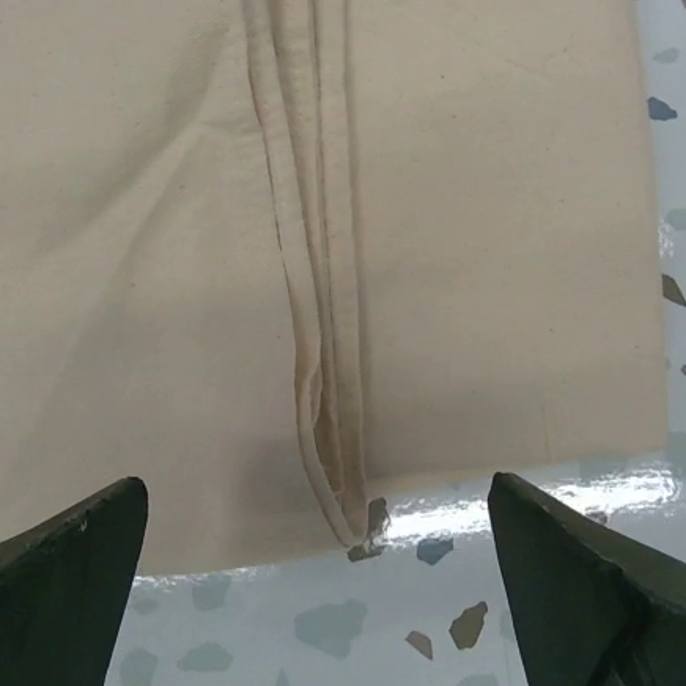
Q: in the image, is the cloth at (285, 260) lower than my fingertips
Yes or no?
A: no
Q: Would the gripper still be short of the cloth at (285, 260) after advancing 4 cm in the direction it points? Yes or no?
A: yes
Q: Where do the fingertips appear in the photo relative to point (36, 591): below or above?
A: above
